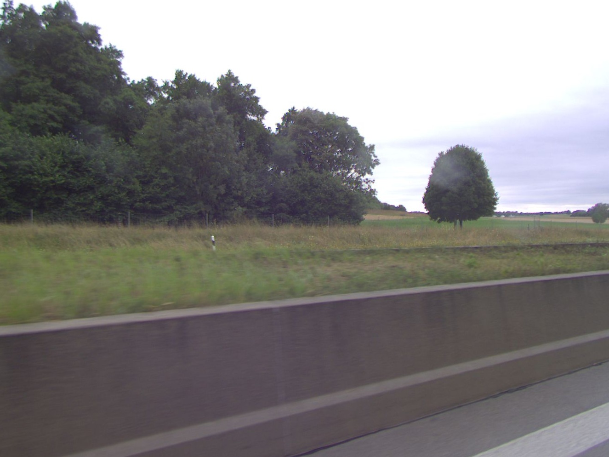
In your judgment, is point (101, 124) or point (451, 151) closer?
point (101, 124)

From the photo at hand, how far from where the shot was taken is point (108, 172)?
1290 inches

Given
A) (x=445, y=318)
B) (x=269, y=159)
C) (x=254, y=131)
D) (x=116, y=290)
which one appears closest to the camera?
(x=116, y=290)

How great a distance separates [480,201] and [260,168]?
949 inches

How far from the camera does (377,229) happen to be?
36393 mm

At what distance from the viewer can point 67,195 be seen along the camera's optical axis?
31157 mm

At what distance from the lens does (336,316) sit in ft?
10.7

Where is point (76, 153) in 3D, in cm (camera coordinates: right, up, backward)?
(-1692, 537, -3221)

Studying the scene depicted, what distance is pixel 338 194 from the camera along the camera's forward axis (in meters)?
45.8

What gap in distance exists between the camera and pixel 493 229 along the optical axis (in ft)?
145

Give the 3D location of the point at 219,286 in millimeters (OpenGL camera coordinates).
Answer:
(-583, -378, -3064)

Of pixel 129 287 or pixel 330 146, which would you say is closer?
pixel 129 287

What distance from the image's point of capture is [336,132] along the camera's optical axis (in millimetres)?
52643

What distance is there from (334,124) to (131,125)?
75.7 ft

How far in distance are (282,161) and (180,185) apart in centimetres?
1457

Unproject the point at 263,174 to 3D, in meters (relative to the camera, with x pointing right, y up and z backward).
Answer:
(-4.09, 5.15, -44.38)

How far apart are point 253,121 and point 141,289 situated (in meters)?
53.0

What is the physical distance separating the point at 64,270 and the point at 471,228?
42.8 metres

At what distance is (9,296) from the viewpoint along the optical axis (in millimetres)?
2729

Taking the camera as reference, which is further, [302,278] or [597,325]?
[597,325]

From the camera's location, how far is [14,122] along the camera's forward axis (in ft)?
110

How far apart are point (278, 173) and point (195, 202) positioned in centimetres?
1155

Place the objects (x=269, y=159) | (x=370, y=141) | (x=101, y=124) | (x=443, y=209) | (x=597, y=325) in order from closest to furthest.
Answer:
(x=597, y=325), (x=101, y=124), (x=269, y=159), (x=443, y=209), (x=370, y=141)
